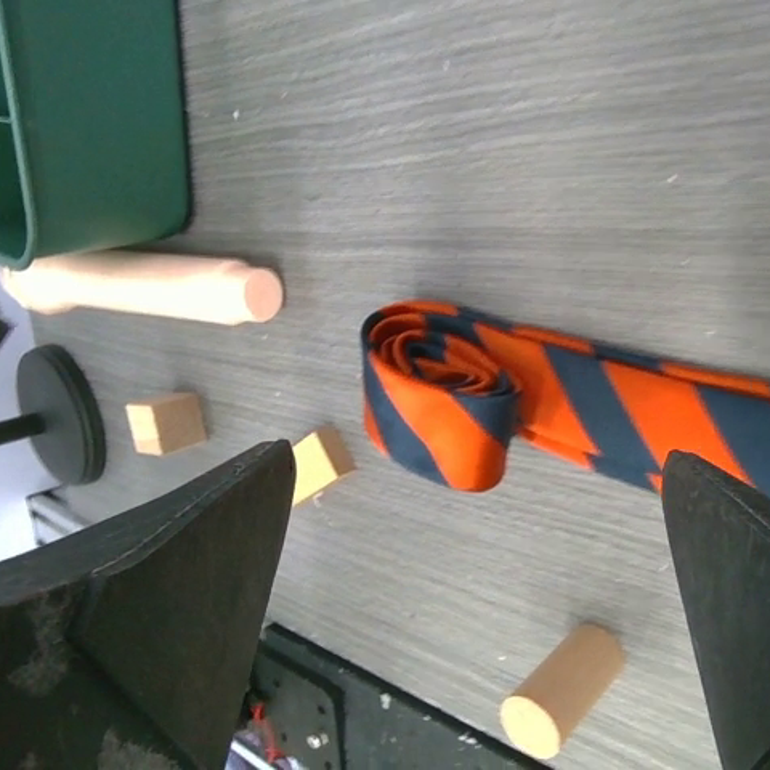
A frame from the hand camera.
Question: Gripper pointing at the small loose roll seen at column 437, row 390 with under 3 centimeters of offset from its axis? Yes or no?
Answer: No.

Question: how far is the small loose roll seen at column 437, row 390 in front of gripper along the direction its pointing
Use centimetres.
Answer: The small loose roll seen at column 437, row 390: 6.5 centimeters.

